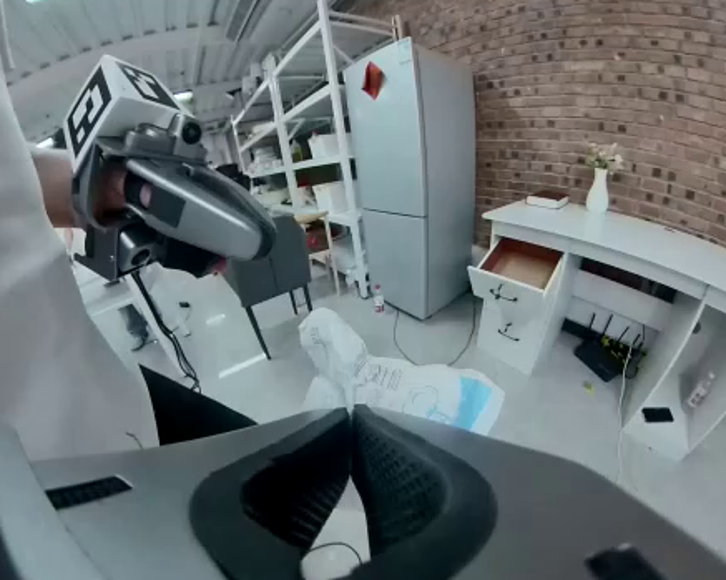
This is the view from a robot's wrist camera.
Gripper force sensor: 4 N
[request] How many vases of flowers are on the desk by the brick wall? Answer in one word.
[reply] One
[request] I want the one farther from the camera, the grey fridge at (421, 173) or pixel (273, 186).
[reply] Pixel (273, 186).
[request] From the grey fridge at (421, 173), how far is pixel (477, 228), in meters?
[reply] ~0.82 meters.
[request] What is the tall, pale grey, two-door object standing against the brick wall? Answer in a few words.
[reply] A refrigerator
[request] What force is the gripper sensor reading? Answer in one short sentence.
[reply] The gripper force sensor reads 4 N.
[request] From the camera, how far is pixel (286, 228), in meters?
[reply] ~1.19 meters.
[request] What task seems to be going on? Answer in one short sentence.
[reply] Someone seems to be using hand-held grippers to handle a white plastic bag.
